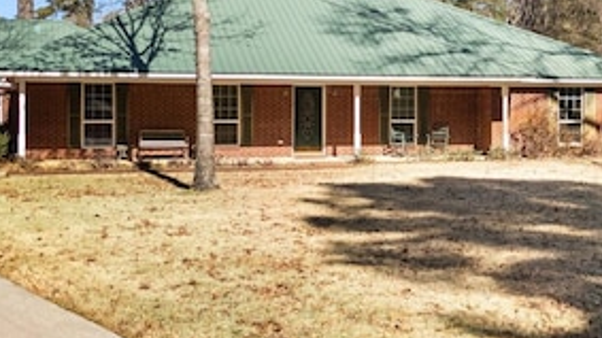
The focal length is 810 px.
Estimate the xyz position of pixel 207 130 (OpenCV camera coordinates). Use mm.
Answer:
(-1710, -721, 15106)

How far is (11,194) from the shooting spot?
1489 cm

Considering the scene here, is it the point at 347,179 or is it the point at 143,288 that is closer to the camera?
the point at 143,288

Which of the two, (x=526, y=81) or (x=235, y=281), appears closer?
(x=235, y=281)

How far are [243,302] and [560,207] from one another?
6.66 meters

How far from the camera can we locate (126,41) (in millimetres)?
21796

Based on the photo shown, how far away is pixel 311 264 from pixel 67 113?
45.6 ft

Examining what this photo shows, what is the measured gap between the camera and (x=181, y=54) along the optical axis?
21246 mm

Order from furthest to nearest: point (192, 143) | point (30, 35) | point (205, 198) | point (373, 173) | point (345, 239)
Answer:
1. point (30, 35)
2. point (192, 143)
3. point (373, 173)
4. point (205, 198)
5. point (345, 239)

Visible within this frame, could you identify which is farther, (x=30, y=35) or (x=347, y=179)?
(x=30, y=35)

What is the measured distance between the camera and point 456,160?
832 inches

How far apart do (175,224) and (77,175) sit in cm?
738

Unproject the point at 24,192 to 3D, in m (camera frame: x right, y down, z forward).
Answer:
(-4.98, 0.40, 15.17)

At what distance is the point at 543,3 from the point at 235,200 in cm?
3560

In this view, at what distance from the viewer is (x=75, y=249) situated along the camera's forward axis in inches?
385

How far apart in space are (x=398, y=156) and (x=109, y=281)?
14984mm

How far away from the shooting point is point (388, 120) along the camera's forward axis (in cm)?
2311

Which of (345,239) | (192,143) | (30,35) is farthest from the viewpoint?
(30,35)

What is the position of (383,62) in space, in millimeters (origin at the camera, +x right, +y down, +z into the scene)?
(2324, -2973, 22319)

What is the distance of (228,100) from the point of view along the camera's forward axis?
71.5 ft

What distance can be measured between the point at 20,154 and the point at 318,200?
9.68 metres

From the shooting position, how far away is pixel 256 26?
2326cm

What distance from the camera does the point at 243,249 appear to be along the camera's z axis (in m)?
9.44
